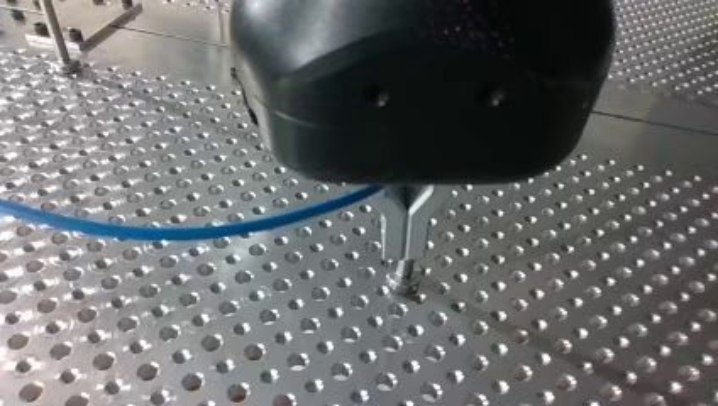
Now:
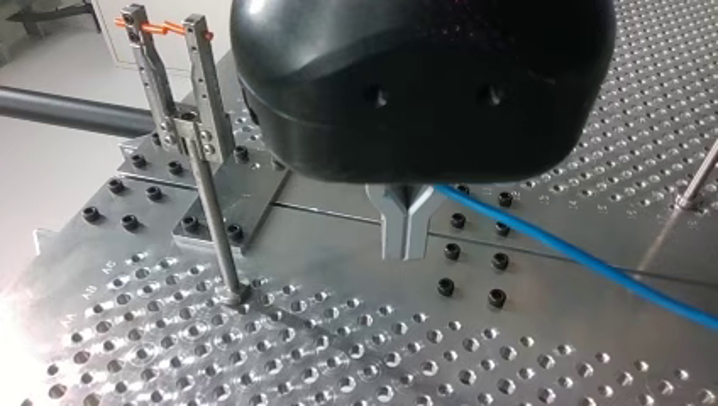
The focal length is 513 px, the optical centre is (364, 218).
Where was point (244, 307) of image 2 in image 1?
[73, 76]
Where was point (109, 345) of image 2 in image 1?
out of view
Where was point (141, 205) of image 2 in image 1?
[5, 22]
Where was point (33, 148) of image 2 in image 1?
out of view
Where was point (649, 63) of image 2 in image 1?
out of view
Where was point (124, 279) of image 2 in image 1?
out of view
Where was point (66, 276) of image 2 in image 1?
out of view
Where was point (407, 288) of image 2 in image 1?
[207, 73]
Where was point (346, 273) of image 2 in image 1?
[161, 63]
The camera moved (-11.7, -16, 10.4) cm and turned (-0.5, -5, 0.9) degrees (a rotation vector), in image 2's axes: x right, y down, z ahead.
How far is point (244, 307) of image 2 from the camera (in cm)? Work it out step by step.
Match in image 1: (73, 76)
Lens distortion: small
Without the rotation = (73, 76) rotated by (0.5, 5, -0.9) degrees = (127, 82)
Parallax in y = 82 - 307 = -225 px
Pixels from centre = 82 - 218 = -136 px
Depth = (focal length · move down - pixels from centre · move ahead) / parallax = (513 · (-16) - (-136) · 10.4) / (-225) = (-8208 - (-1414.4)) / (-225) = -6793.6 / (-225) = 30.2 cm
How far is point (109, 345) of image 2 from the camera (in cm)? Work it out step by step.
Match in image 1: out of view, so can't triangulate
Depth by eye ≈ 28.1 cm
